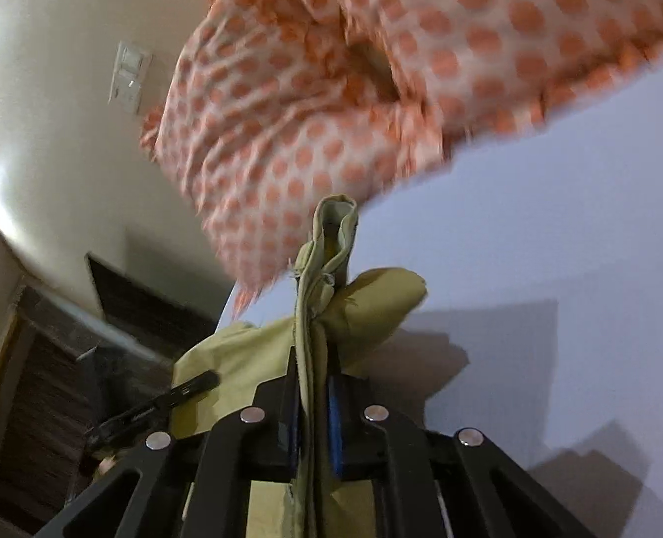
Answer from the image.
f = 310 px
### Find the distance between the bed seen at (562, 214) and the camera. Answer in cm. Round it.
15 cm

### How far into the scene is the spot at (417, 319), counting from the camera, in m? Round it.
0.22 m

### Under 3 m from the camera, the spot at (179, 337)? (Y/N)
Y

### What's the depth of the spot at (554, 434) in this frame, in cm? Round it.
10 cm

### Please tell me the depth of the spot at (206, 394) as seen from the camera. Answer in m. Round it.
0.22 m

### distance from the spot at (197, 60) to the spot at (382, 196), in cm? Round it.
35 cm

